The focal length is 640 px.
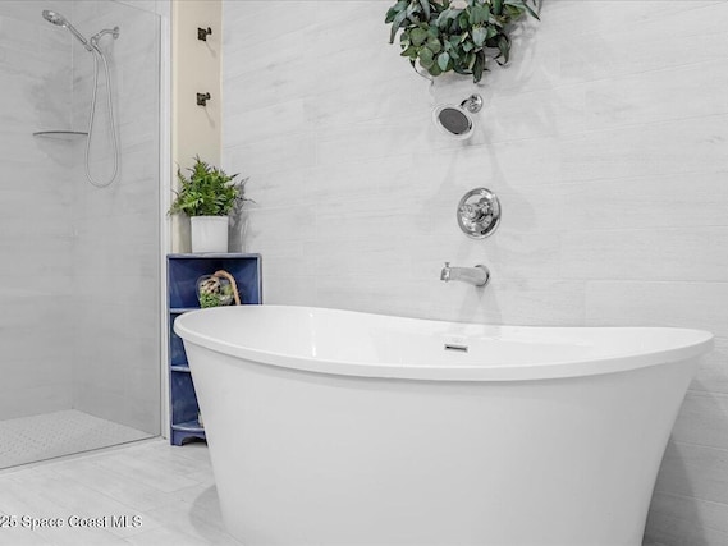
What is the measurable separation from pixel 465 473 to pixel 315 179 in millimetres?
1731

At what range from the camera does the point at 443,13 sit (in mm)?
2186

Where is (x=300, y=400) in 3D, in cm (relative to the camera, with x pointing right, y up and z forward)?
(-16, -32, 159)

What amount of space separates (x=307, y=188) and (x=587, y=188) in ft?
4.24

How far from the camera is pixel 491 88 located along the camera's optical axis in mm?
2281

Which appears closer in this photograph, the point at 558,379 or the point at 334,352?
the point at 558,379

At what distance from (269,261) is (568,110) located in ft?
5.09

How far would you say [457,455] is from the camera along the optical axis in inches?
56.0

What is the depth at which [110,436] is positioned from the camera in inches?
113

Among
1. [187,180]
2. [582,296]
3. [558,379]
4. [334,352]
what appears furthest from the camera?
[187,180]

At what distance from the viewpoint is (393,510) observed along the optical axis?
152 centimetres

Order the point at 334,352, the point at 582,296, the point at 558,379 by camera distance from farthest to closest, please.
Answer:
the point at 334,352 > the point at 582,296 > the point at 558,379

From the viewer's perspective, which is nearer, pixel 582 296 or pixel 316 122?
pixel 582 296

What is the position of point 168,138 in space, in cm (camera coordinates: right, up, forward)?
(-93, 64, 309)

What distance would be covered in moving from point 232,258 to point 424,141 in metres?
1.22

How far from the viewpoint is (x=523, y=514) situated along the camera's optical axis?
1.44 m

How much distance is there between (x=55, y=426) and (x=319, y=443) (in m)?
1.65

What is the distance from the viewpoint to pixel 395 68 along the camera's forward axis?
101 inches

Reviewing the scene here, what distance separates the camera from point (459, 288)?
7.75 ft

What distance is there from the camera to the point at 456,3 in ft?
7.67

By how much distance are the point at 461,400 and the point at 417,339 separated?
893 mm

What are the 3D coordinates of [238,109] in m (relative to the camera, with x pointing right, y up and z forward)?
(-0.62, 0.81, 3.21)
